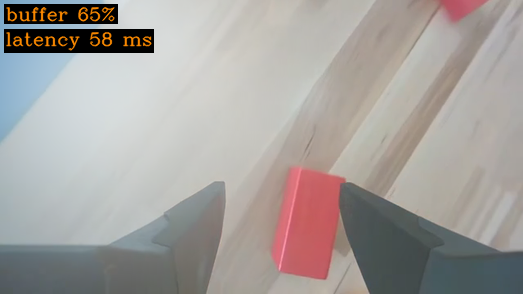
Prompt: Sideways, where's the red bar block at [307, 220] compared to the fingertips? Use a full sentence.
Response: The sideways correction needed to align the end effector with the red bar block at [307, 220] is 1.5 centimetres to the right.

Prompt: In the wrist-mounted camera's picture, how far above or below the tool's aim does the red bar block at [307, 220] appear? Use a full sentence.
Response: From the hand camera's perspective, the red bar block at [307, 220] is offset from the gripper centerline by 3.5 centimetres down.

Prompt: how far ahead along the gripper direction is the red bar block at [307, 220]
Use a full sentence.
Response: Measured along the approach axis, the fingertips are short of the red bar block at [307, 220] by 3.3 centimetres.

